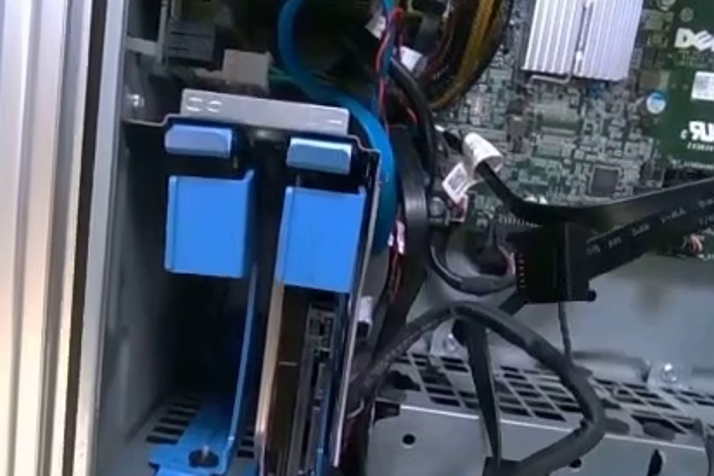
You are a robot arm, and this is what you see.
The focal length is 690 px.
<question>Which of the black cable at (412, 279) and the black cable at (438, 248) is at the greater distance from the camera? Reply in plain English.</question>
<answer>The black cable at (438, 248) is the more distant one.</answer>
